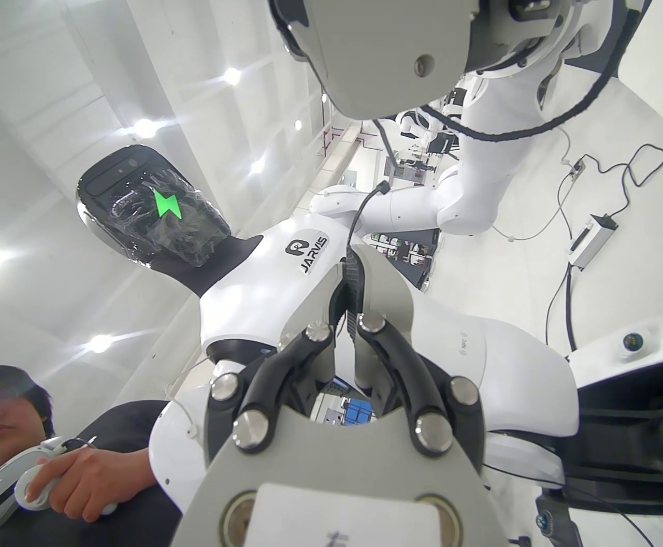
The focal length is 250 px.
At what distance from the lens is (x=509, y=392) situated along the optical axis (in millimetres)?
366

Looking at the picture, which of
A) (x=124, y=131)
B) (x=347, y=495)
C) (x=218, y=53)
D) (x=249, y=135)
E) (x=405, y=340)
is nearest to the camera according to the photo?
(x=347, y=495)

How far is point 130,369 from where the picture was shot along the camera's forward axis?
10.745 ft

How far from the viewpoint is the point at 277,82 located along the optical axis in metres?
4.55

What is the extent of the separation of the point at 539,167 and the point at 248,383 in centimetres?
267.7

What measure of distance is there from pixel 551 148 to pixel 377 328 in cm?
263.0

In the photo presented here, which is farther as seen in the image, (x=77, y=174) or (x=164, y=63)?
(x=164, y=63)

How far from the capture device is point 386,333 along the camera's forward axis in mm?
83

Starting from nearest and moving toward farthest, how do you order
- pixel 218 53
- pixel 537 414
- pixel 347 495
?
1. pixel 347 495
2. pixel 537 414
3. pixel 218 53

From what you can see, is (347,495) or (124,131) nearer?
(347,495)

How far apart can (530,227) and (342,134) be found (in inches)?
238.94

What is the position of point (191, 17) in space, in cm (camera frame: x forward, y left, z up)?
(293.8, 197.8, 310.1)

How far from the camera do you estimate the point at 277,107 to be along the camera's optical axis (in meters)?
4.76

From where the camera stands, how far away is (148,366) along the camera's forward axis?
3.42 m

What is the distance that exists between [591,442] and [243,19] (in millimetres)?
5471

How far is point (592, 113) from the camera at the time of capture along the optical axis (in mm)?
1535

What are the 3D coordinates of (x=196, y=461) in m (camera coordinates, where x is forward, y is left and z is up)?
(0.249, 0.160, -0.219)

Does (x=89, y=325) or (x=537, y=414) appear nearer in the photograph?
(x=537, y=414)

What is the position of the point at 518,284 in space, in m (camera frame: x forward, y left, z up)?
(1.831, -1.292, -0.189)

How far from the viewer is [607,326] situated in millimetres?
1033

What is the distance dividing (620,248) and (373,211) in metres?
1.30

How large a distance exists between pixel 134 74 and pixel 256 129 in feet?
6.57

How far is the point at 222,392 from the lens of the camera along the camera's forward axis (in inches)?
2.64
